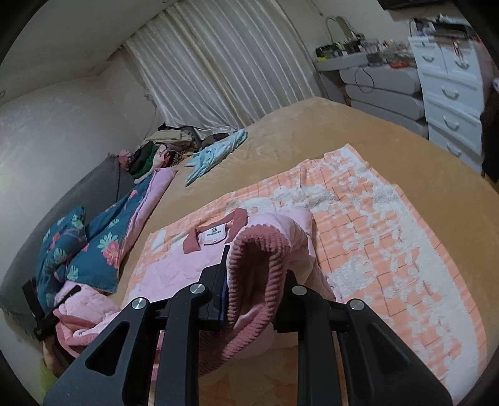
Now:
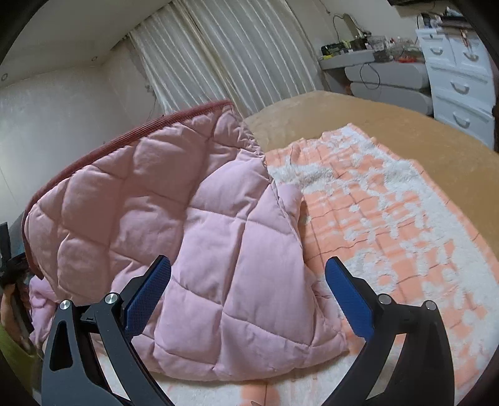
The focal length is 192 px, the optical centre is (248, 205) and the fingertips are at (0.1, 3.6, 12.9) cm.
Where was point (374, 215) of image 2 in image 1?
[363, 230]
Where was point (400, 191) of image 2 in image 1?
[384, 211]
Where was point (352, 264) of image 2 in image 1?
[348, 265]
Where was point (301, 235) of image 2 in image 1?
[314, 246]
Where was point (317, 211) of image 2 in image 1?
[323, 227]
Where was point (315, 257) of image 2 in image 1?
[324, 261]
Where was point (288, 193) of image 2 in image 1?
[303, 217]
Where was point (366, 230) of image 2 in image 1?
[357, 242]
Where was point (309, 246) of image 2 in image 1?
[319, 254]
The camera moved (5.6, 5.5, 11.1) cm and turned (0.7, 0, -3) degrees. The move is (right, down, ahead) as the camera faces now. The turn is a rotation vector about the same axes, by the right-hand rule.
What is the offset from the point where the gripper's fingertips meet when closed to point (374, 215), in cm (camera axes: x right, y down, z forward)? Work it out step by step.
In image 1: (363, 230)
Lens distortion: too large to triangulate
Estimated depth ≈ 22.9 cm
Right of the camera ≈ 17.9 cm
Down from the camera ≈ 1.5 cm
Offset = (right, down, depth) - fingertips = (17.9, 1.5, 22.9) - (0.1, 3.6, 12.9) = (17.8, -2.1, 10.0) cm
Between the fingers? no
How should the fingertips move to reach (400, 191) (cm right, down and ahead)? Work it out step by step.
In image 1: (384, 211)
Lens distortion: too large to triangulate
Estimated depth ≈ 22.8 cm
Right of the camera ≈ 23.9 cm
Down from the camera ≈ -2.0 cm
Offset = (right, down, depth) - fingertips = (23.9, -2.0, 22.8) - (0.1, 3.6, 12.9) = (23.8, -5.6, 9.9) cm
Between the fingers? no
